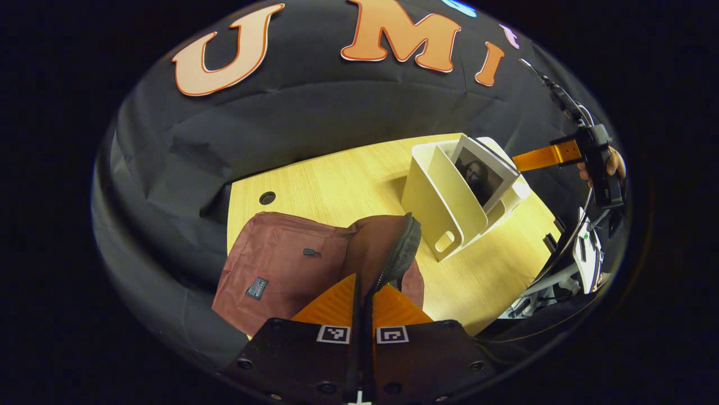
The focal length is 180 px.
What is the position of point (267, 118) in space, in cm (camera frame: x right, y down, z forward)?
(-25.8, -27.7, 40.3)

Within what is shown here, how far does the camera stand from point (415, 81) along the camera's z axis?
0.420 m

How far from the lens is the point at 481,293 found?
0.344 metres

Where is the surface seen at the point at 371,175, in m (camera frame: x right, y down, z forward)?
(0.041, -0.115, 0.597)

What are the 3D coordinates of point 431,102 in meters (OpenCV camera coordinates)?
(0.267, -0.431, 0.517)

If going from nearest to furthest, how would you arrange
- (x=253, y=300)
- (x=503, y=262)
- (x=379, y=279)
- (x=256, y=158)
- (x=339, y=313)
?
(x=339, y=313) → (x=379, y=279) → (x=253, y=300) → (x=503, y=262) → (x=256, y=158)

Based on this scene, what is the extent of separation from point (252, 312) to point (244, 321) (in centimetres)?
2.9

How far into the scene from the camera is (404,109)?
536 mm

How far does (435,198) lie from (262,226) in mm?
374

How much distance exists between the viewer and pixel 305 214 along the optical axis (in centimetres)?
49.8

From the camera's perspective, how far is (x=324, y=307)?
91 mm

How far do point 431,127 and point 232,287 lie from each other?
896mm

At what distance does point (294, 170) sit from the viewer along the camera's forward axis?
61.3 cm

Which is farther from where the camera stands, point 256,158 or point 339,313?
point 256,158

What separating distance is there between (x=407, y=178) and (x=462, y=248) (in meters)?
0.271

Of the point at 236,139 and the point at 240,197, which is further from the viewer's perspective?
the point at 240,197

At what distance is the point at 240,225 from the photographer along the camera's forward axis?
46.7 centimetres

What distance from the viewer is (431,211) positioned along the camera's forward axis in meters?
0.382

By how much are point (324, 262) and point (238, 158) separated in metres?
0.479

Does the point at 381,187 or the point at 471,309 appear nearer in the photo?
the point at 471,309

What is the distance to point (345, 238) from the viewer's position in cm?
36.0

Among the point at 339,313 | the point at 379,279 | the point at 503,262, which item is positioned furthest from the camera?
the point at 503,262

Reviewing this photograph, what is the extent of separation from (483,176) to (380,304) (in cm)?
39.1
